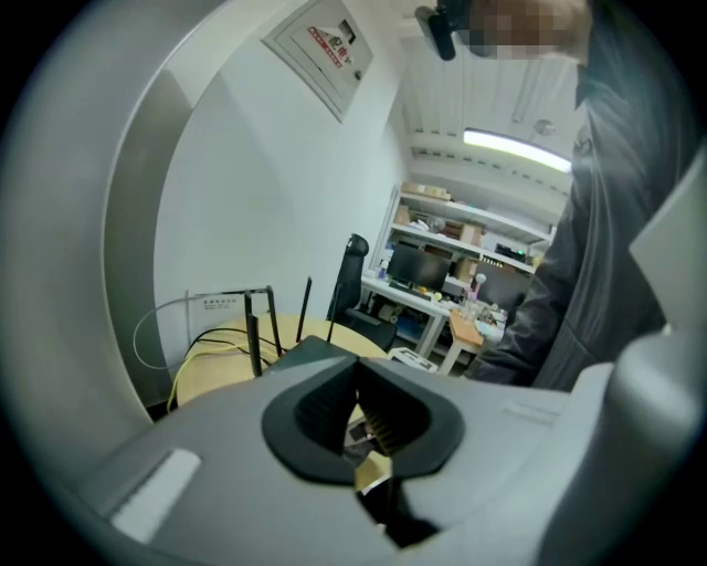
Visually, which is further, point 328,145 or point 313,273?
point 313,273

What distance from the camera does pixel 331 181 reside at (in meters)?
0.693

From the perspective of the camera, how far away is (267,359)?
0.375 m

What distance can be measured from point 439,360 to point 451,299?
2.628 feet

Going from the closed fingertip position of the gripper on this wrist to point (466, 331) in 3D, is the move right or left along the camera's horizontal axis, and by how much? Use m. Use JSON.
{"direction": "right", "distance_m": 0.691}

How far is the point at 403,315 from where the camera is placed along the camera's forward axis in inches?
83.38

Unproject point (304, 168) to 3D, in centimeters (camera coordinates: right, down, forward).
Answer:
(-18.9, -42.6, 54.4)

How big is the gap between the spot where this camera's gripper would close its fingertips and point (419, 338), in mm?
2126

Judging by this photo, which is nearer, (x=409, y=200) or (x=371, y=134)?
(x=371, y=134)

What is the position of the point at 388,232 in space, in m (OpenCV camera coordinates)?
(0.375, -0.544, 1.791)

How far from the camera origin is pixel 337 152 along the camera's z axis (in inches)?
25.08

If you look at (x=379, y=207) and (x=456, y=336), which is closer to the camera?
(x=456, y=336)

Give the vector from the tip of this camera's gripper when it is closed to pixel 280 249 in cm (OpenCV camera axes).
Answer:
(-29.3, -17.7, 49.2)

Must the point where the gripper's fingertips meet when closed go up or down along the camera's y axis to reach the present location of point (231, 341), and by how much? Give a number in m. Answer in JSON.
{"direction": "down", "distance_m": 0.113}

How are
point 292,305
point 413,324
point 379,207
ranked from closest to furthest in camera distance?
1. point 292,305
2. point 379,207
3. point 413,324

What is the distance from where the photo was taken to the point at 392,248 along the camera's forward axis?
182.2cm

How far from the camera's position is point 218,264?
16.51 inches

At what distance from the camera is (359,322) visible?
3.528 ft

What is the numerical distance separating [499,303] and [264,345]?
1.673m

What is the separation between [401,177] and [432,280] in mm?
1266

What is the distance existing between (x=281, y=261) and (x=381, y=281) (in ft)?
3.946

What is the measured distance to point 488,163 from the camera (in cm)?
149.3

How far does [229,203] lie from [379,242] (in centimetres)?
160.0

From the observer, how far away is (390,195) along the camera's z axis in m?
1.674

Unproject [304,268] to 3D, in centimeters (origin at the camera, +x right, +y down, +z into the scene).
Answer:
(-23.3, -6.3, 75.6)

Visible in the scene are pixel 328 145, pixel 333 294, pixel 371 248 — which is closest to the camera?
pixel 328 145

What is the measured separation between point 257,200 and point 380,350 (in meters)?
0.660
